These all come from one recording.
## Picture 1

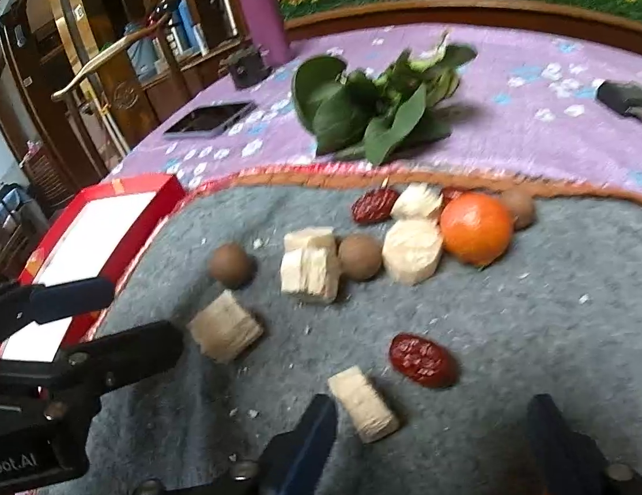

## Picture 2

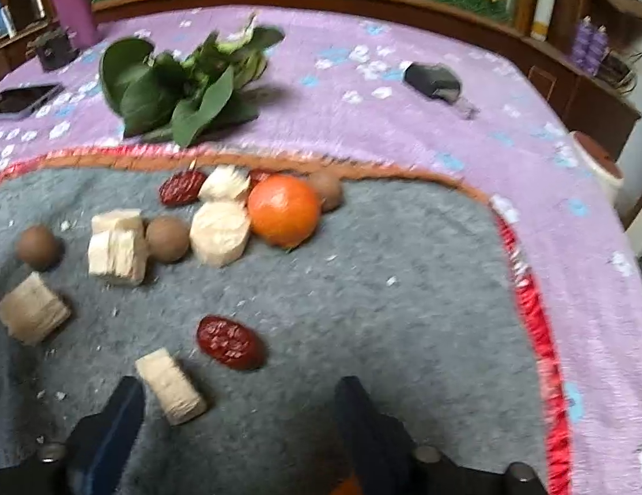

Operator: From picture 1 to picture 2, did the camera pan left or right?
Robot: Right
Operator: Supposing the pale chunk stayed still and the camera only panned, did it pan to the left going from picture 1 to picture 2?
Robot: No
